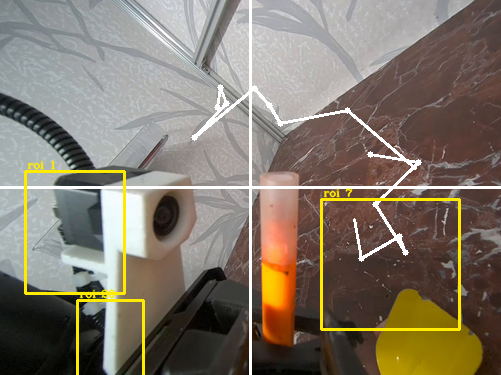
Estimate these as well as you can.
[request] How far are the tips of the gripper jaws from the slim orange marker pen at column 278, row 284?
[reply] 0.014 meters
